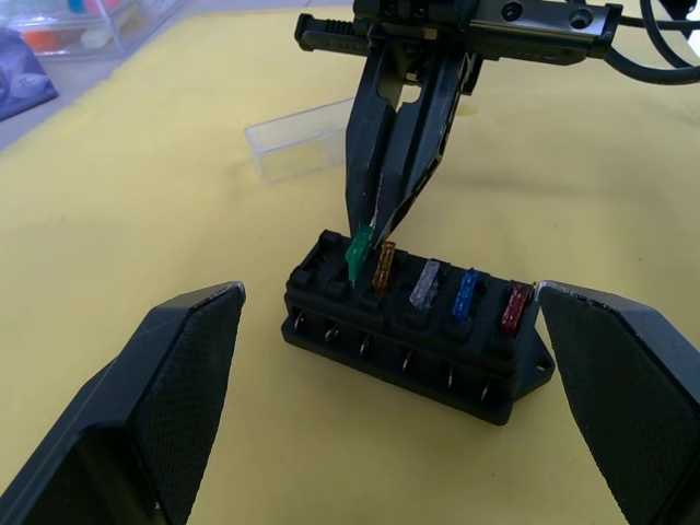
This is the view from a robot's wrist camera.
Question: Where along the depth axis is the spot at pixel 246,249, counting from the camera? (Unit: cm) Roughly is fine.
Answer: ~23 centimetres

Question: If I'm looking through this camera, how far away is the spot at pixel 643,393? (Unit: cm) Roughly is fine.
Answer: ~7 centimetres

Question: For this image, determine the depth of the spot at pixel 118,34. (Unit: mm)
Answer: ~468 millimetres

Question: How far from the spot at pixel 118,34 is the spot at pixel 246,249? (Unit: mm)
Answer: ~394 millimetres

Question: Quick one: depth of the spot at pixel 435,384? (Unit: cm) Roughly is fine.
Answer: ~16 centimetres

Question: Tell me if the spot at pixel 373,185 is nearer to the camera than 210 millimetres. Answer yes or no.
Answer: yes

